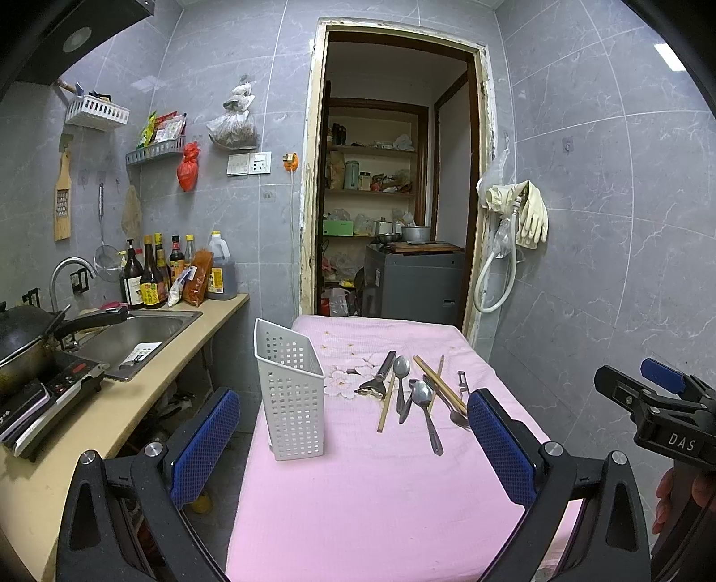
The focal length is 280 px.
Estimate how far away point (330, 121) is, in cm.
191.7
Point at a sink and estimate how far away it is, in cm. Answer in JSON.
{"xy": [134, 336], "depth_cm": 73.6}
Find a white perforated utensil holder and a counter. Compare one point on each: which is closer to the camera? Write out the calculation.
White perforated utensil holder: pixel (293, 394), depth ~ 29.3 cm
Counter: pixel (134, 394), depth ~ 38.0 cm
Comparison: 29.3 < 38.0
Closer: white perforated utensil holder
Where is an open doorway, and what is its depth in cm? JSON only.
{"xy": [394, 179], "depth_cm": 210.9}
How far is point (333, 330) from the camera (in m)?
0.71
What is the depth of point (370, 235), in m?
2.16
